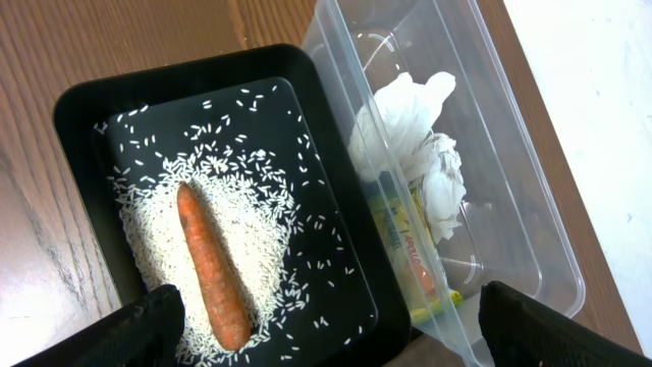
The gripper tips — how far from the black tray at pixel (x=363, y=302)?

Measured at the fingertips, my distance to the black tray at pixel (x=363, y=302) is 0.222 metres.

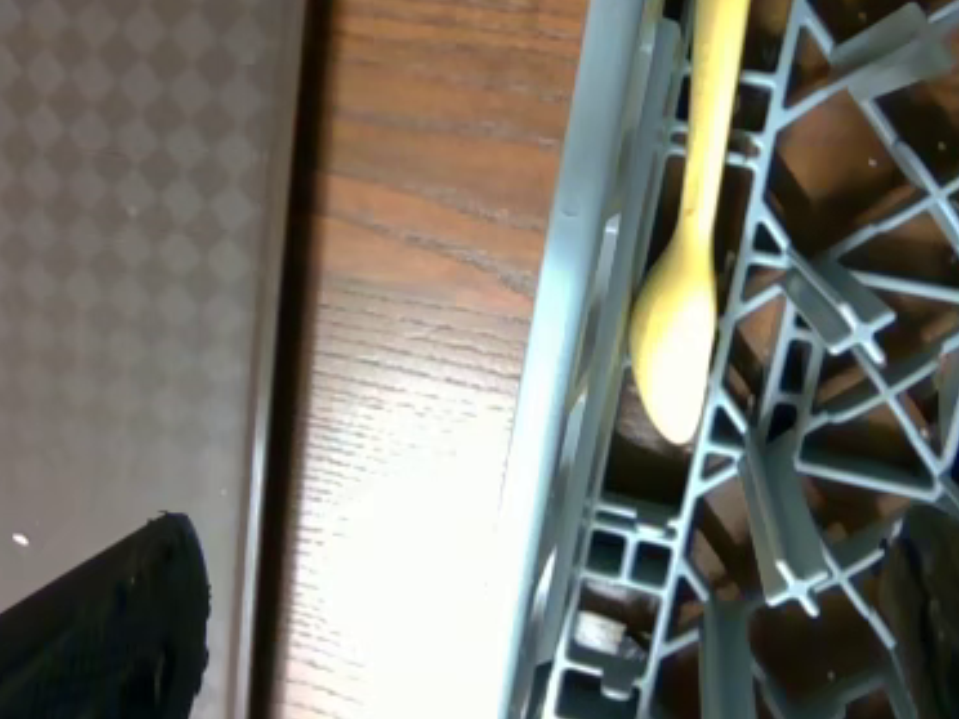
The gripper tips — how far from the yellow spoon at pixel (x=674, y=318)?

Measured at the fingertips, my distance to the yellow spoon at pixel (x=674, y=318) is 0.132 metres.

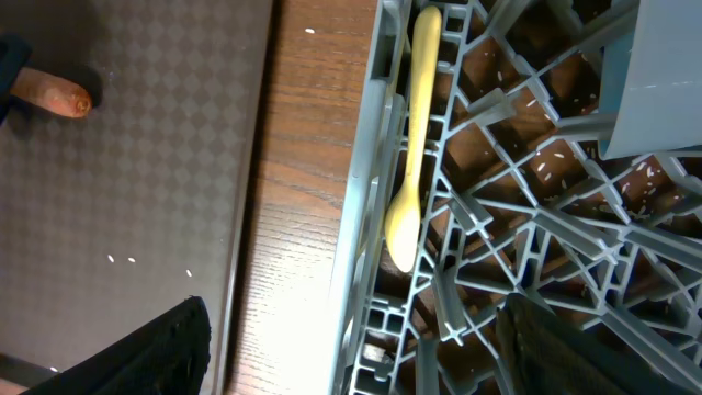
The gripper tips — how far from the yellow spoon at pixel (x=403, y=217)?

Measured at the fingertips, my distance to the yellow spoon at pixel (x=403, y=217) is 0.132 metres.

